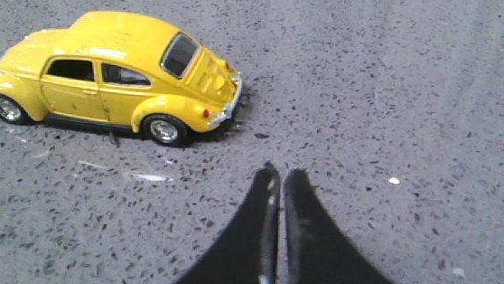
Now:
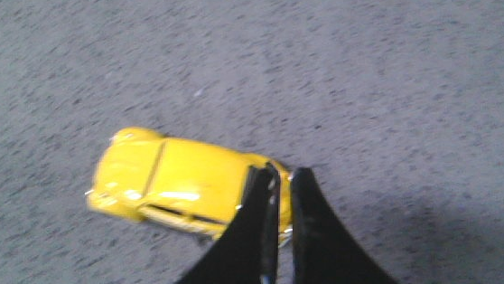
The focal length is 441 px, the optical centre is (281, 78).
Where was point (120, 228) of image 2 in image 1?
[13, 132]
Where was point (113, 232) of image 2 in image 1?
[3, 136]
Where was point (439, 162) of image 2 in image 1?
[397, 72]
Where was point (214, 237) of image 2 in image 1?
[133, 124]
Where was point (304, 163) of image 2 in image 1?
[248, 77]
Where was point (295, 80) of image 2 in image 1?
[240, 23]
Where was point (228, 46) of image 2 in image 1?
[171, 2]
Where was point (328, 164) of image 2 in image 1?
[275, 77]
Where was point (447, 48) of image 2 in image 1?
[393, 1]
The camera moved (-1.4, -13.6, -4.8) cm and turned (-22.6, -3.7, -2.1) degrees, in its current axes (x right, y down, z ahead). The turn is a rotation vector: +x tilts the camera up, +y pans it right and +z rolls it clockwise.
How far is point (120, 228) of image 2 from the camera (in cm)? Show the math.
Match in image 1: (13, 132)
Lens distortion: small
Corrected for the turn = (13, 132) rotated by (22.6, 3.7, 2.1) degrees = (44, -54)
Disparity in y = -54 - 228 = -282 px
Pixels from centre = -54 - 78 = -132 px
Depth = (focal length * move down - pixels from centre * move ahead) / disparity = (441 * (-13.6) - (-132) * (-4.8)) / (-282) = (-5997.6 - 633.6) / (-282) = -6631.2 / (-282) = 23.5 cm
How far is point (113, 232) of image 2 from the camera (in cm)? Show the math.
Match in image 1: (3, 136)
Lens distortion: small
Corrected for the turn = (3, 136) rotated by (22.6, 3.7, 2.1) degrees = (35, -50)
Disparity in y = -50 - 232 = -282 px
Pixels from centre = -50 - 78 = -128 px
Depth = (focal length * move down - pixels from centre * move ahead) / disparity = (441 * (-13.6) - (-128) * (-4.8)) / (-282) = (-5997.6 - 614.4) / (-282) = -6612 / (-282) = 23.4 cm
